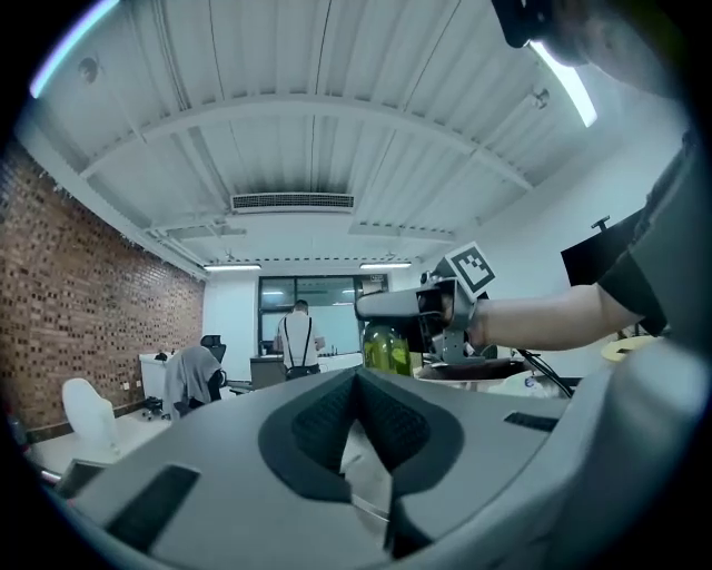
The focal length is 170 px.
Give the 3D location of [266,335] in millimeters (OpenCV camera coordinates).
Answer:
(-2959, 1817, 4811)

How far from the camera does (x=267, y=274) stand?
16.382 feet

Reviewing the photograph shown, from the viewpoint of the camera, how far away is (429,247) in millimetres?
4929

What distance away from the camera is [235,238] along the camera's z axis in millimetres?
3188

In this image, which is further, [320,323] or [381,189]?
[320,323]

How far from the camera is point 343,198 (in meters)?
2.28

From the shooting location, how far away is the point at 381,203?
115.22 inches

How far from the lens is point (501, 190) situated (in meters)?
2.38

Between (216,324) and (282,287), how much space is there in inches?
99.08

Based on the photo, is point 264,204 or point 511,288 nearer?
point 264,204

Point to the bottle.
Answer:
[386,349]

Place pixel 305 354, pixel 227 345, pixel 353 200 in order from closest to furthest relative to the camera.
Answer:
pixel 305 354 → pixel 353 200 → pixel 227 345

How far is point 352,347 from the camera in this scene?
5.32 meters

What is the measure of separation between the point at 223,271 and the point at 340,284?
4.11m

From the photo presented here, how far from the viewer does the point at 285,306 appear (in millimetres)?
5137

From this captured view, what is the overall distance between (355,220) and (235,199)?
2.27 meters

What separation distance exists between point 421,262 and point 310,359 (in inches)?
189.69

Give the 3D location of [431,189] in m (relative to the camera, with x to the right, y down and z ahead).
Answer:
(1.277, -1.578, 2.604)
